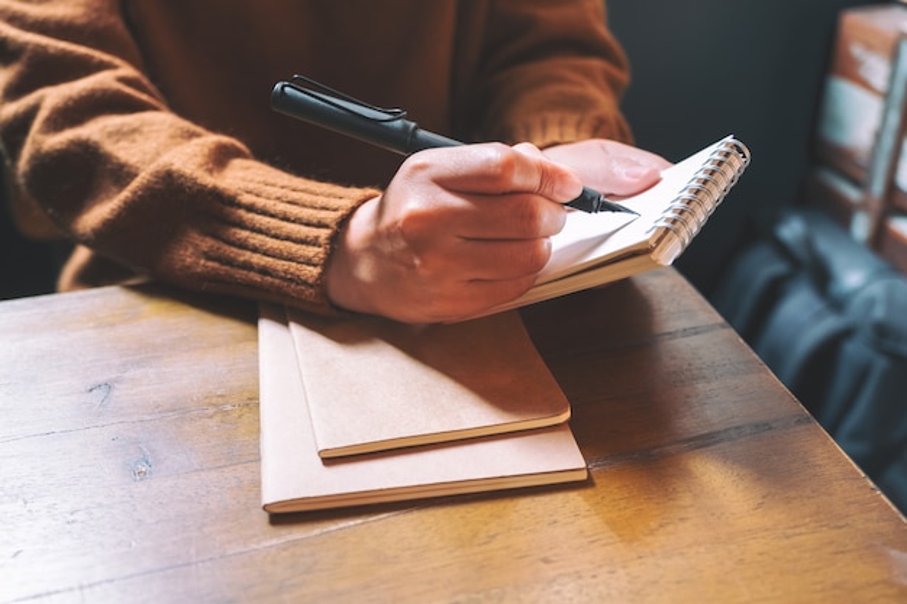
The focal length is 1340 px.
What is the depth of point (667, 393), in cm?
52.4
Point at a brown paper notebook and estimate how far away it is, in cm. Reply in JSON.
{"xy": [384, 468], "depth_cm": 47.9}
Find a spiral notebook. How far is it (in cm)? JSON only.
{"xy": [642, 232], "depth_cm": 48.5}
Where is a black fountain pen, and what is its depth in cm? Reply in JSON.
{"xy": [381, 128], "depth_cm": 52.7}
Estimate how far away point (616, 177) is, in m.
0.559
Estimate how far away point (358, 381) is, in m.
0.512
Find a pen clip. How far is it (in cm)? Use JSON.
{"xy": [347, 100], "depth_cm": 52.6}
